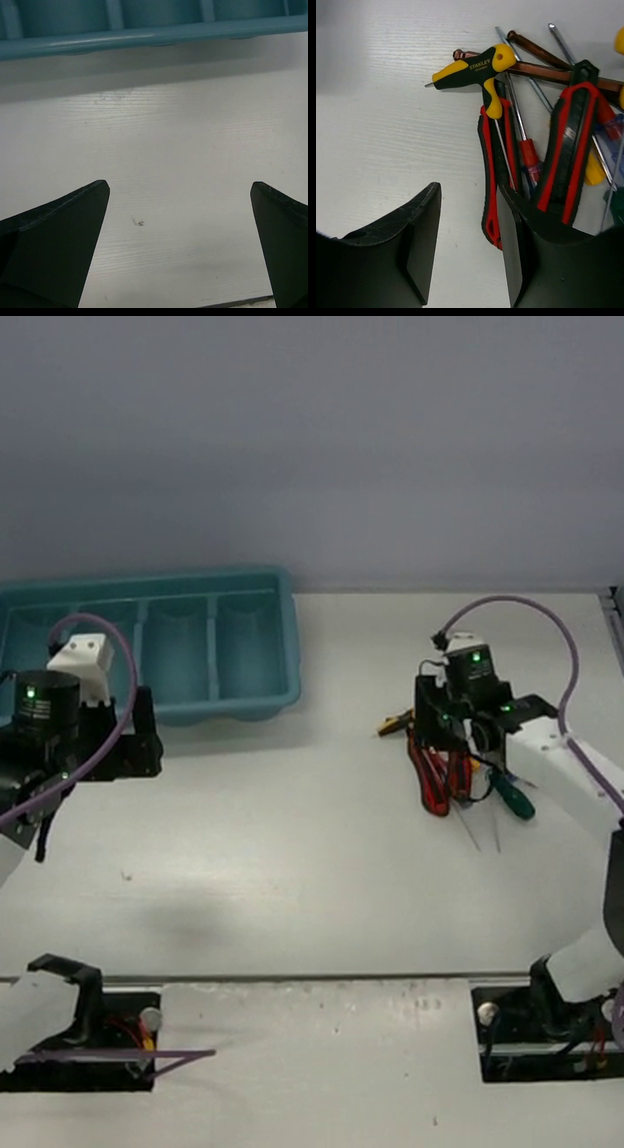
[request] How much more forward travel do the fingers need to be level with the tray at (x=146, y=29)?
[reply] Ignoring sideways offset, the tray at (x=146, y=29) is ahead of the fingertips along the gripper's pointing direction by 8.2 inches.
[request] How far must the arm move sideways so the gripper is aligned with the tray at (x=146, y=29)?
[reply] For the fingers to line up with the tray at (x=146, y=29), the hand should shift 1.7 inches left.
